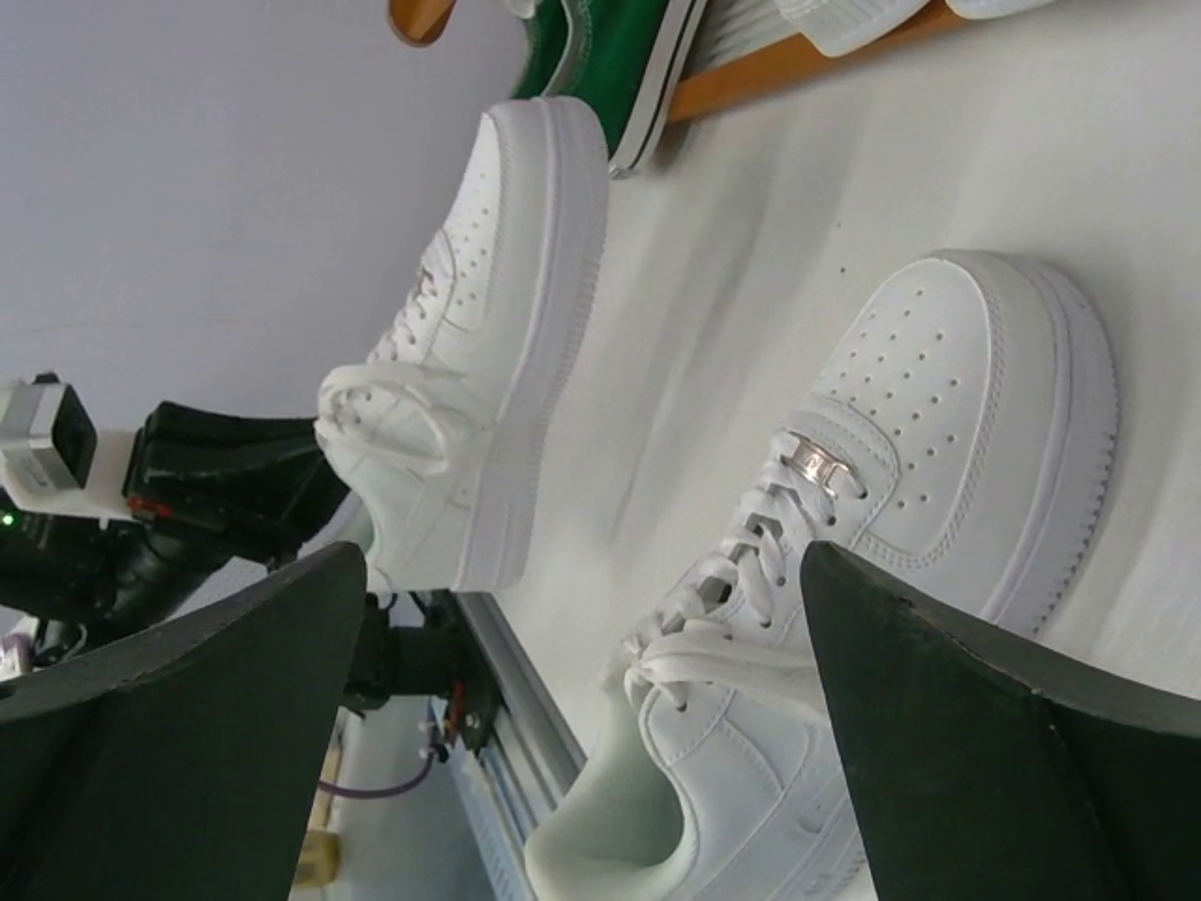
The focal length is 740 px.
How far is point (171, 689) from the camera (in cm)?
7.9
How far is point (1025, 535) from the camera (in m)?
0.22
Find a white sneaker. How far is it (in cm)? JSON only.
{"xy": [432, 430], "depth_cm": 35.5}
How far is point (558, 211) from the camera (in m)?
0.32
